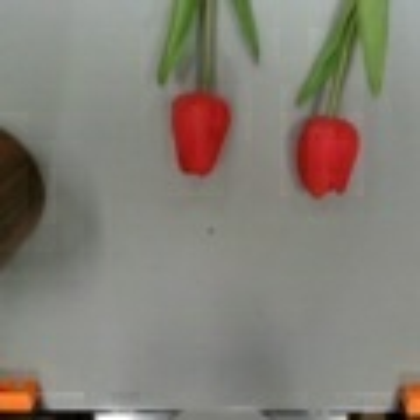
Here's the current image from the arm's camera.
The real width of the red tulip seen at column 327, row 148 is roughly 3.1cm.
In camera coordinates, the stem seen at column 208, row 26 has a depth of 29.0cm.
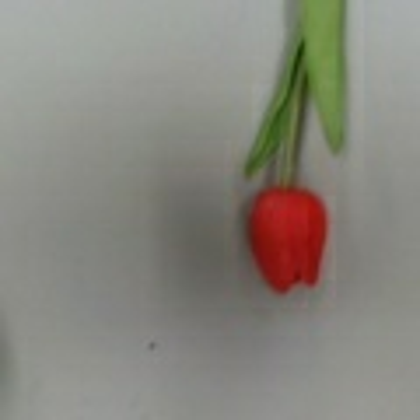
In camera coordinates, the stem has a depth of 23.1cm.
